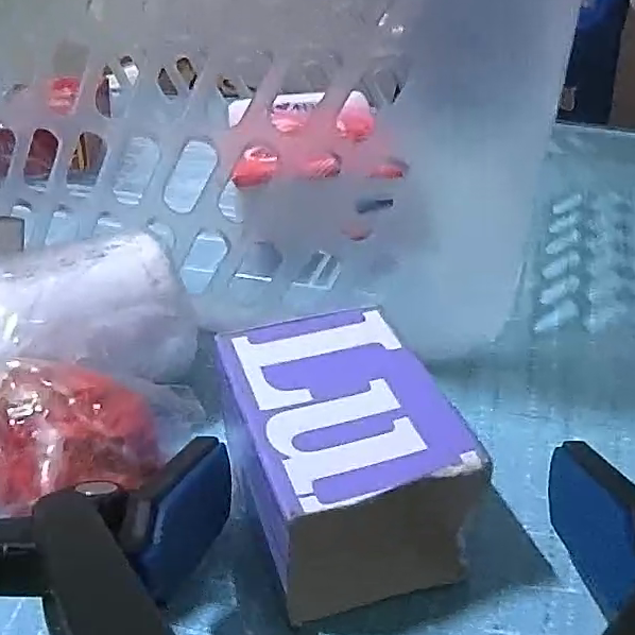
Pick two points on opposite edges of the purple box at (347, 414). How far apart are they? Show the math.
Physical span ≈ 5.6 cm
Edges: (321, 316), (396, 593)
Span in the image = √((396 - 321)² + (593 - 316)²) = 287 px
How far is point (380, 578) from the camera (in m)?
0.136
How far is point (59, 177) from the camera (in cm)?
20.3
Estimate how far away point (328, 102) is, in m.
0.174
